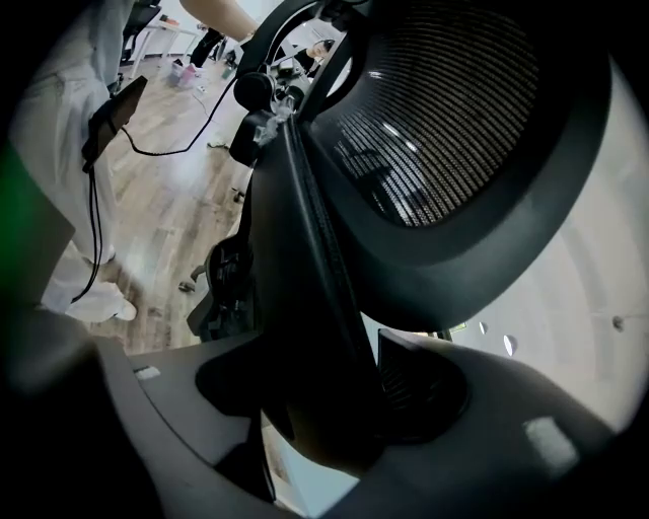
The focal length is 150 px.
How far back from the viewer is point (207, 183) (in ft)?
3.465

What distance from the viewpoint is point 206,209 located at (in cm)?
98.4

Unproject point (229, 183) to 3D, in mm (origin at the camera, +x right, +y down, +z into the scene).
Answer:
(-926, -710, 1254)

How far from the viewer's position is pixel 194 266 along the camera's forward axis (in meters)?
0.787

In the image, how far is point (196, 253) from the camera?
824 millimetres

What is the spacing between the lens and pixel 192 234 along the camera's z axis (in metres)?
0.839

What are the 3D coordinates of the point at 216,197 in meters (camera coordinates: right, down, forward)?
(-0.930, -0.514, 1.094)

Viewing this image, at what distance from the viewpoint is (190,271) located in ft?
2.478

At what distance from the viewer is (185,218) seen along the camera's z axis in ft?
2.712

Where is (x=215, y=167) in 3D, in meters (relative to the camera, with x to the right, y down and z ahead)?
(-1.074, -0.876, 1.176)

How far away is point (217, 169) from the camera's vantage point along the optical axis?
1.187 metres

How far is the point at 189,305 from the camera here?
68.0 centimetres
